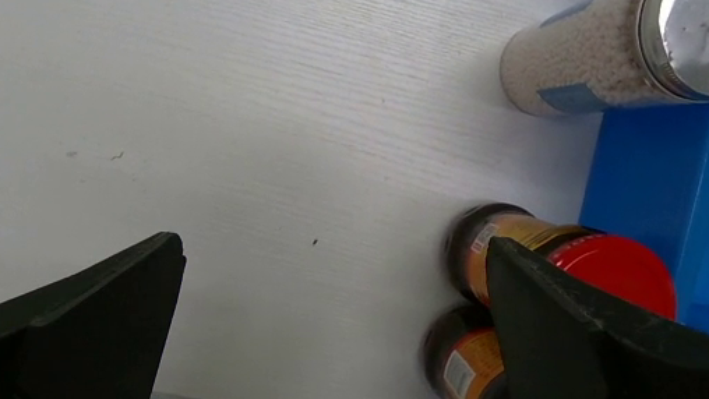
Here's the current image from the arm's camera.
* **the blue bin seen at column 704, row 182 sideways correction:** right by 17.0 cm
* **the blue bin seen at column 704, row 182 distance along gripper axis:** 8.2 cm
